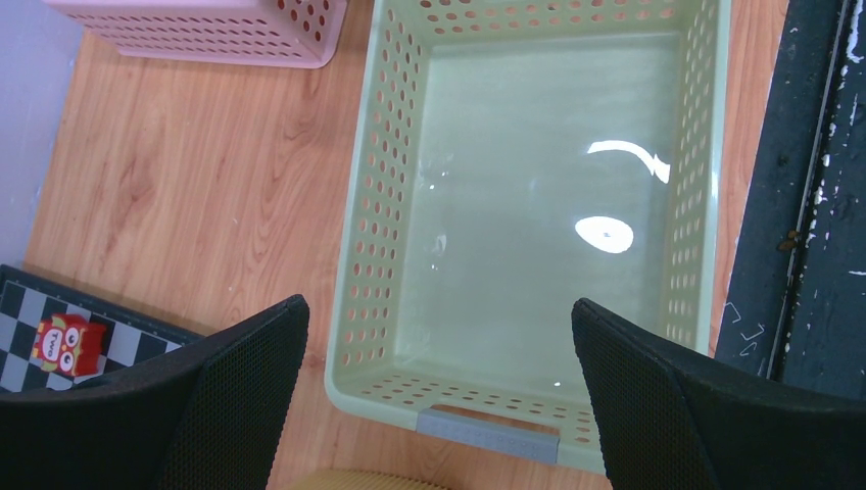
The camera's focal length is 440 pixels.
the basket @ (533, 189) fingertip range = 0.20m
